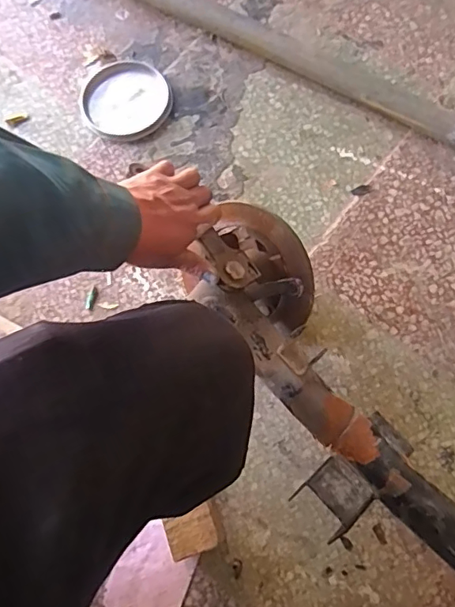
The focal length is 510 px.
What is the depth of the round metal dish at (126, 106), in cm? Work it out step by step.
Endpoints: (80, 101), (173, 101)
Physical span: about 15.5 cm
Span in the image = 173 - 80 = 93 px
Distance = focal length * physical span / span in the image = 510 * 15.5 / 93 = 85.0 cm
